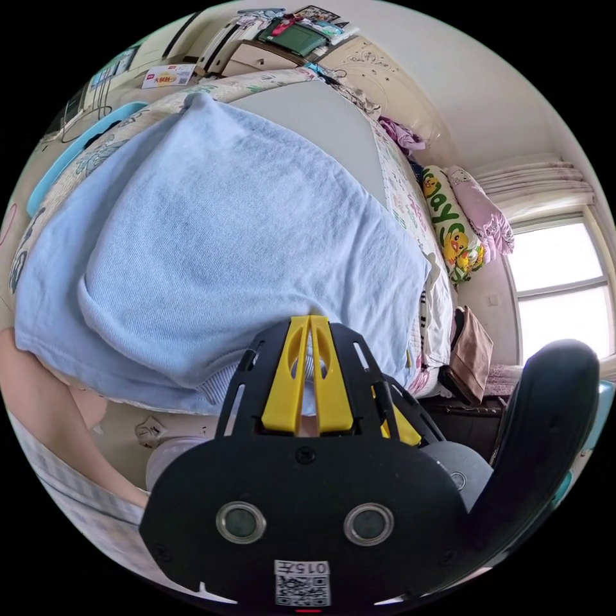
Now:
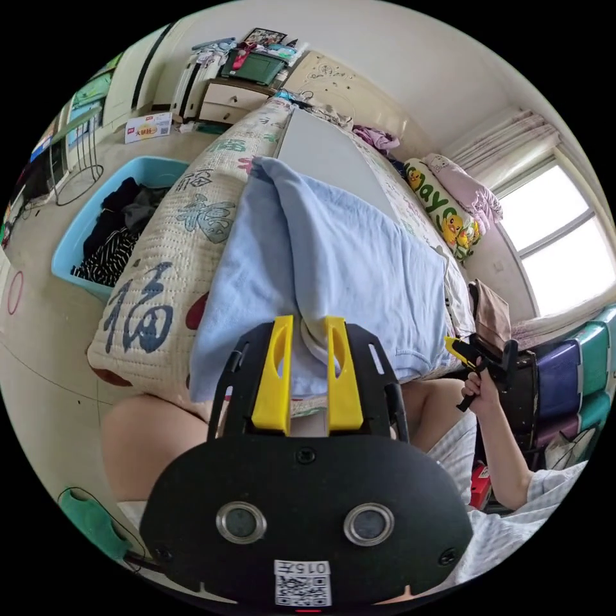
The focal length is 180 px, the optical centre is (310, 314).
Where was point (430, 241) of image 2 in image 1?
[424, 246]
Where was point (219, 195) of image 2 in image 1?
[127, 134]
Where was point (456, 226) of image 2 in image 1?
[460, 244]
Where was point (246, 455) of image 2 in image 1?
on the gripper
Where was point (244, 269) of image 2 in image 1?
[70, 213]
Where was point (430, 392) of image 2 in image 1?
hidden
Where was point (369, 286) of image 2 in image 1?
[244, 254]
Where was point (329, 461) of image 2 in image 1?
on the gripper
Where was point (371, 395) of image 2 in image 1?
on the gripper
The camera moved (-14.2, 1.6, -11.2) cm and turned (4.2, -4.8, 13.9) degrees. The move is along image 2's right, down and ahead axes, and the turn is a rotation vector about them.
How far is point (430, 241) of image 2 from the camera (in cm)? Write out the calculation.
In image 1: (424, 246)
Lens distortion: too large to triangulate
Estimated depth ≈ 76.2 cm
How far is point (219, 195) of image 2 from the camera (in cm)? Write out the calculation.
In image 1: (127, 134)
Lens distortion: too large to triangulate
Estimated depth ≈ 22.0 cm
